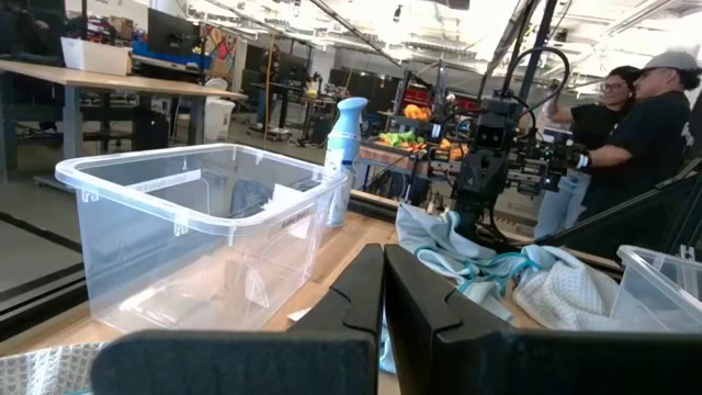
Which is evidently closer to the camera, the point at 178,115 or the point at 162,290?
the point at 162,290

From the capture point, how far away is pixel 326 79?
16.376 feet

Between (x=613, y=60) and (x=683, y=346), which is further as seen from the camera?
(x=613, y=60)

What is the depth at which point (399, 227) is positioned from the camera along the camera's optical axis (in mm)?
666

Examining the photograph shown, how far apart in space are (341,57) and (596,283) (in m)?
4.908

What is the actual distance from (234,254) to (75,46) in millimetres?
3678

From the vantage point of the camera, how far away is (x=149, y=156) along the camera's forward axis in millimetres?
366

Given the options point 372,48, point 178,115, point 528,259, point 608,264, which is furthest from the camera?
point 372,48

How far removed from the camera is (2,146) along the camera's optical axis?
8.925 feet

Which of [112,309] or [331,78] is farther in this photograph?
[331,78]

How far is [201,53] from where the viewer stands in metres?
4.477

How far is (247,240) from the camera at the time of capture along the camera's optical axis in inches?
10.73

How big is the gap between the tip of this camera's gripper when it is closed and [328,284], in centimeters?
38.3

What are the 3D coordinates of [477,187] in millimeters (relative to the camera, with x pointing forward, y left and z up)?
(559, -195, 21)

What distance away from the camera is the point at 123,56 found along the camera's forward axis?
3233 millimetres

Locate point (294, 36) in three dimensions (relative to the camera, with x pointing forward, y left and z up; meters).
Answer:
(4.924, 0.826, 2.282)

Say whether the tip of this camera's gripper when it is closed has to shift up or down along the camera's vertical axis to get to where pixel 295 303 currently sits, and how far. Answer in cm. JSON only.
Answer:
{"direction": "down", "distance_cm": 10.3}

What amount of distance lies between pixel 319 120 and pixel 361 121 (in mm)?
4428

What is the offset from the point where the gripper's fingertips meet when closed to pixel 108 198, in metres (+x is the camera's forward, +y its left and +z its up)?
(0.151, 0.192, 0.021)

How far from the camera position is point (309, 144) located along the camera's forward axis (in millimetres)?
5033

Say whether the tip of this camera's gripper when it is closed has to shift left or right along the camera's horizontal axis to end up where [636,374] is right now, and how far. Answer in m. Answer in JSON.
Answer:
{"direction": "right", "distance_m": 0.019}

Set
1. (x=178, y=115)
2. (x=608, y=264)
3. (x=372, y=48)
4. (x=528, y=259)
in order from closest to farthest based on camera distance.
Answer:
(x=528, y=259), (x=608, y=264), (x=178, y=115), (x=372, y=48)

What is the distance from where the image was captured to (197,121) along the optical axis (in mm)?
4040

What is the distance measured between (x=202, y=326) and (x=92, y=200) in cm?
13.3

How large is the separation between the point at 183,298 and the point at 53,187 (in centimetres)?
345.3

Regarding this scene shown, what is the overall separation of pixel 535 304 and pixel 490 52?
4778 millimetres

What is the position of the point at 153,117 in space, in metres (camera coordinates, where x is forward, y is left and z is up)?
(3.455, 1.968, 0.811)
